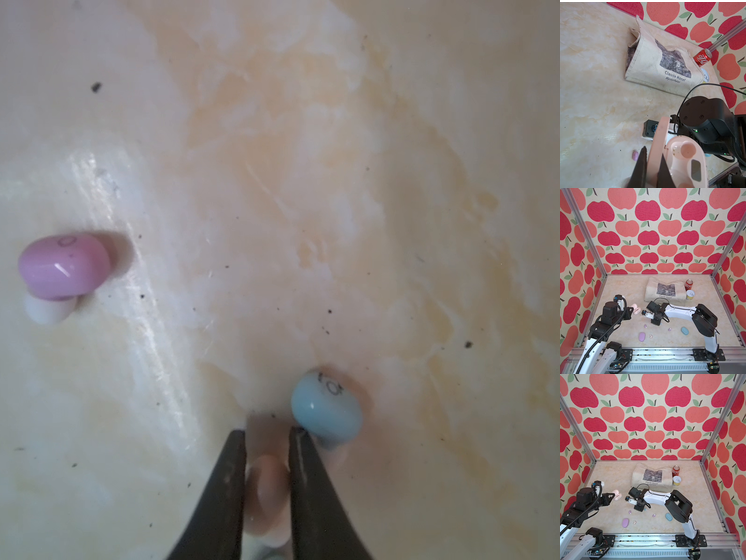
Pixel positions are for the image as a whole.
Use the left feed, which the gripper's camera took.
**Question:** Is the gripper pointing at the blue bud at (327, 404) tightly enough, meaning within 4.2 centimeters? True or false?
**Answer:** true

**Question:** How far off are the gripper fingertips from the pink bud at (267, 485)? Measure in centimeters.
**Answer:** 0.9 centimeters

